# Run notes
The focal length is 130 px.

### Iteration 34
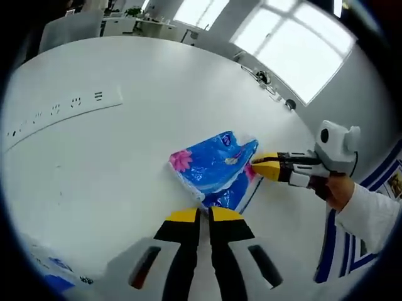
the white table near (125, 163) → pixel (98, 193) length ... 4.6 centimeters

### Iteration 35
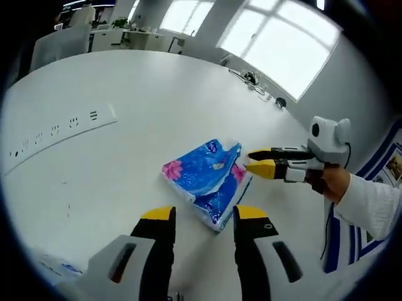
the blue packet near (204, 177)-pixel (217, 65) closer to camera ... the blue packet near (204, 177)
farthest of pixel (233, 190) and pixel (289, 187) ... pixel (289, 187)
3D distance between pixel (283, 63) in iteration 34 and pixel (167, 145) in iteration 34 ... 221.5 centimeters

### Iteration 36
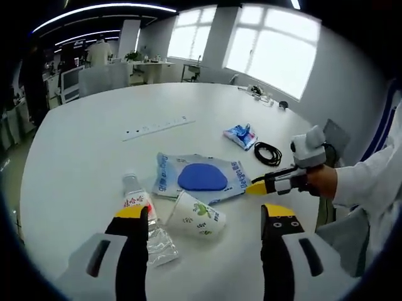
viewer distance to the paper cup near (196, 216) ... 16.8 centimeters
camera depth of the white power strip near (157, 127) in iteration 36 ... 42.0 centimeters
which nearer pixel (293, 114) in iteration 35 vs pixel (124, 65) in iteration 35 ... pixel (124, 65) in iteration 35
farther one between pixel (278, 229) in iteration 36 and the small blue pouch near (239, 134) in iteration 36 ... the small blue pouch near (239, 134) in iteration 36
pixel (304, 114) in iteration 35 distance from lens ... 147.1 centimeters
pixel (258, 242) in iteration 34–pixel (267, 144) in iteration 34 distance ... 29.0 centimeters
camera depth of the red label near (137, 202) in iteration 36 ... 16.5 centimeters
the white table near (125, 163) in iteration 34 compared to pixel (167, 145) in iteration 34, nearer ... the white table near (125, 163) in iteration 34
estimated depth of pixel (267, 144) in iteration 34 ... 30.7 centimeters
